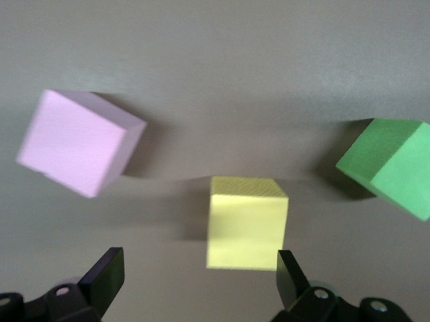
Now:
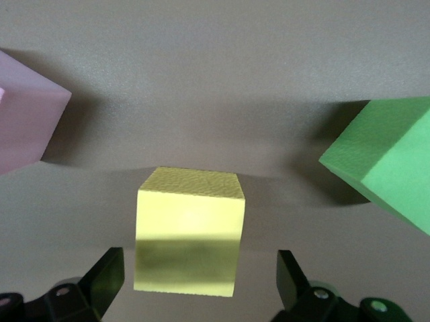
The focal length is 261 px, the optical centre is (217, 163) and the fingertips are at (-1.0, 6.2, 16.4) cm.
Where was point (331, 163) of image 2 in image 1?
[346, 168]
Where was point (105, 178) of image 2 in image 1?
[173, 186]
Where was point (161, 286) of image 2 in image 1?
[227, 264]
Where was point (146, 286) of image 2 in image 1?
[216, 265]
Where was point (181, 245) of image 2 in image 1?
[242, 233]
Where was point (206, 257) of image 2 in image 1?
[259, 242]
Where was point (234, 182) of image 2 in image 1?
[274, 185]
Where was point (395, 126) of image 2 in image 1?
[393, 141]
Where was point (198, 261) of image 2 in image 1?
[254, 245]
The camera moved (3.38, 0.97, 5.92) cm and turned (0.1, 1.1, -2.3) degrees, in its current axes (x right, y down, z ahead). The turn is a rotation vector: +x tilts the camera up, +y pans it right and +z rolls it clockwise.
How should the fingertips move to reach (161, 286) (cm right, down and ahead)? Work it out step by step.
In image 1: (227, 264)
Lens distortion: small
With the camera's turn undone = (227, 264) rotated by (-0.1, -1.1, 2.3) degrees = (218, 265)
Parallax in x = 218 − 161 = 57 px
Pixels from centre = 218 − 217 = 1 px
Depth = (focal length × move right − pixels from centre × move ahead) / parallax = (261 × 3.38 − 1 × 5.92) / 57 = (882.18 − 5.92) / 57 = 876.26 / 57 = 15.4 cm
Right of the camera = (x − centre x) × depth / focal length = (161 − 217) × 15.4 / 261 = -3.3 cm
Down from the camera = (y − centre y) × depth / focal length = (286 − 163) × 15.4 / 261 = 7.3 cm
Offset = (right, down, depth) − fingertips = (-3.3, 7.3, 15.4) − (-1.0, 6.2, 16.4) = (-2.3, 1.1, -1.0) cm
Between the fingers? maybe
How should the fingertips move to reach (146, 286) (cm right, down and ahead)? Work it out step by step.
In image 1: (216, 265)
Lens distortion: small
With the camera's turn undone = (216, 265) rotated by (-0.1, -1.1, 2.3) degrees = (207, 265)
Parallax in x = 207 − 146 = 61 px
Pixels from centre = 207 − 217 = -10 px
Depth = (focal length × move right − pixels from centre × move ahead) / parallax = (261 × 3.38 − (-10) × 5.92) / 61 = (882.18 − (-59.2)) / 61 = 941.38 / 61 = 15.4 cm
Right of the camera = (x − centre x) × depth / focal length = (146 − 217) × 15.4 / 261 = -4.2 cm
Down from the camera = (y − centre y) × depth / focal length = (286 − 163) × 15.4 / 261 = 7.3 cm
Offset = (right, down, depth) − fingertips = (-4.2, 7.3, 15.4) − (-1.0, 6.2, 16.4) = (-3.2, 1.1, -1.0) cm
Between the fingers? maybe
